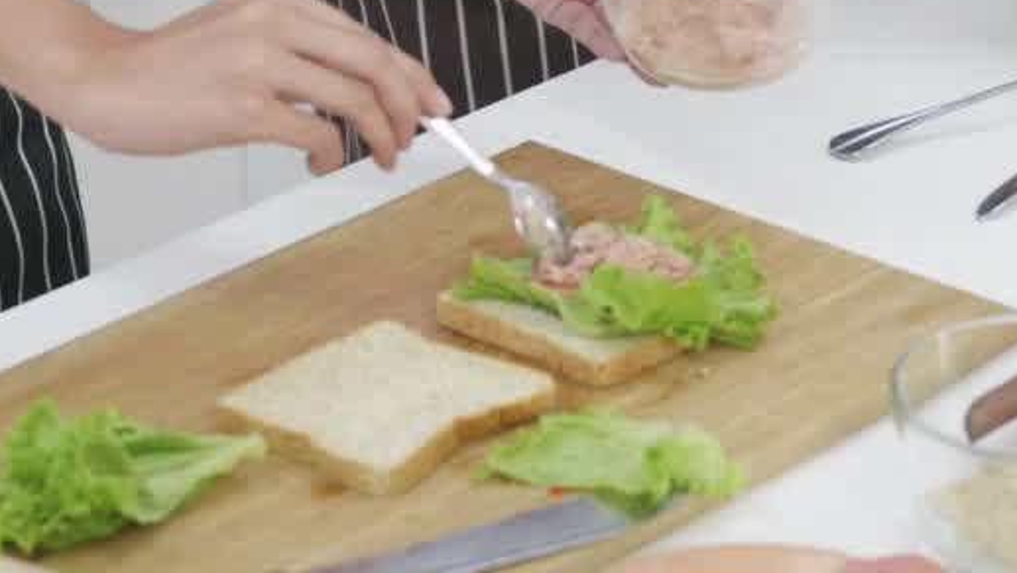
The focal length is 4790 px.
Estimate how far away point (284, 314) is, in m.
2.158
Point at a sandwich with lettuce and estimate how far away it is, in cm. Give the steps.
Position in the image: (614, 298)
Endpoints: (439, 316), (766, 286)
Span in pixels = √((766 - 439)² + (316 - 286)²) = 328 px
Actual span ≈ 14.6 cm
Distance = focal length × actual span / span in pixels = 4790 × 14.6 / 328 = 213.2 cm
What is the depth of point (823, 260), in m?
2.203
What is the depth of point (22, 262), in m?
2.502
